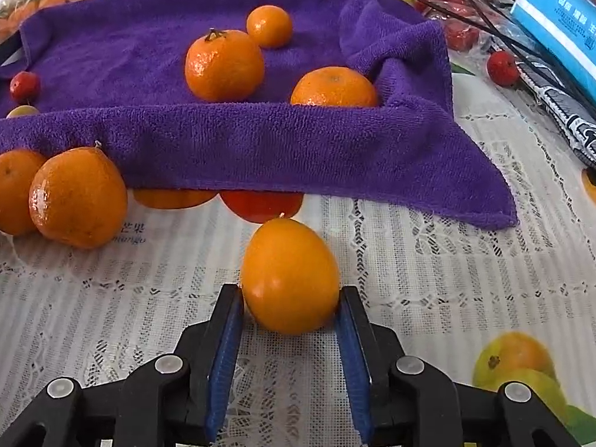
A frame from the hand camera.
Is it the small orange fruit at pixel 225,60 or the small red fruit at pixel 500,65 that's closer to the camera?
the small orange fruit

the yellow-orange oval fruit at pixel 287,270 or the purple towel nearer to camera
the yellow-orange oval fruit

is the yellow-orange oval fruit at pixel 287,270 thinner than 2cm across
no

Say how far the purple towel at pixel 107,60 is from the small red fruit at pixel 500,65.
30.1cm

